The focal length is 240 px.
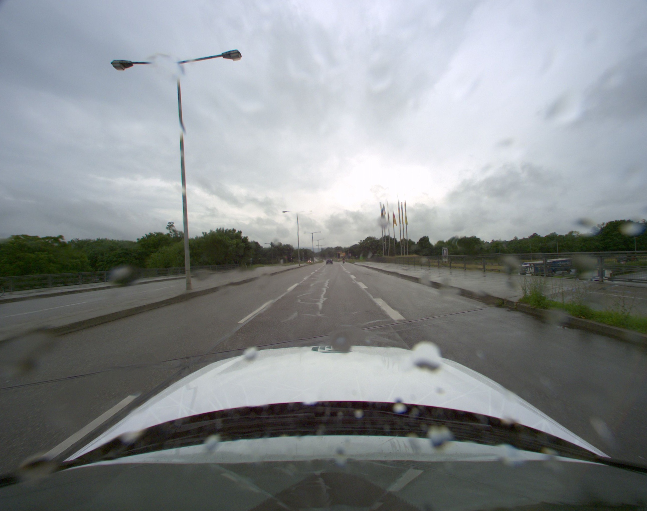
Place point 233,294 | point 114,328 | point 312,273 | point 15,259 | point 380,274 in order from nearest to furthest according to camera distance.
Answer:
1. point 114,328
2. point 233,294
3. point 380,274
4. point 312,273
5. point 15,259

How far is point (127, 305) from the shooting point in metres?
7.01

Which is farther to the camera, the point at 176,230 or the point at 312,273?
the point at 176,230

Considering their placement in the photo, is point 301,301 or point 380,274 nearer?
point 301,301

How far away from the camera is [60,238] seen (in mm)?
54820

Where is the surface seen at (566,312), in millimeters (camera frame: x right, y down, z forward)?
(5096, 1222, 5179)

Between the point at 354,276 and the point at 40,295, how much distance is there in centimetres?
1996

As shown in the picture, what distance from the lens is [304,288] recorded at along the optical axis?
38.2ft

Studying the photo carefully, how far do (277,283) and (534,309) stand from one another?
1138cm

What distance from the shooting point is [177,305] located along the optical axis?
26.4ft

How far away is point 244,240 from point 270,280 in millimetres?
44658

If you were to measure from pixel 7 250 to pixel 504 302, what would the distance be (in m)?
80.8

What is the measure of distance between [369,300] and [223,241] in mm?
47417

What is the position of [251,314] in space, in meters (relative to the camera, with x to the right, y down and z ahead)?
(-2.02, 1.56, 6.36)

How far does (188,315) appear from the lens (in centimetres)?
638

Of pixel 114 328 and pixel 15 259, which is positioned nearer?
pixel 114 328

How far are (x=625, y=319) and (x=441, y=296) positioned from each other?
4.35 metres

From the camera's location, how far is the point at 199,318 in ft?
19.9

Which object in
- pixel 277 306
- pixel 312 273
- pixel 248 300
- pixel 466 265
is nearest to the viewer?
pixel 277 306

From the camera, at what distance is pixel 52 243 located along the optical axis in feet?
174

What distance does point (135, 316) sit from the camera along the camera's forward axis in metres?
6.38

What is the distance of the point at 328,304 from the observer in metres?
7.41

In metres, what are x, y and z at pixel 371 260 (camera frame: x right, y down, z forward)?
(10.86, 1.71, 60.93)
